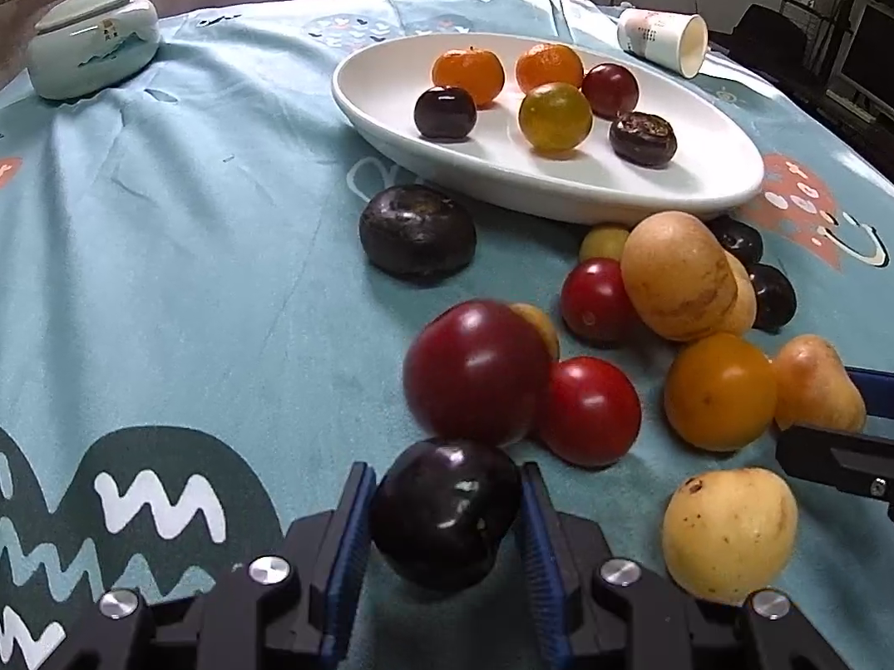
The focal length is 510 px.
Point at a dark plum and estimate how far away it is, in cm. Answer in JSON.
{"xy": [445, 524], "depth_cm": 9.9}
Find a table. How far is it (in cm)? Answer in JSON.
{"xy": [111, 283], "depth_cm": 17.9}
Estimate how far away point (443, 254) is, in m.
0.186
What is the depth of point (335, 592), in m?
0.076
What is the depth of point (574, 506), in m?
0.139
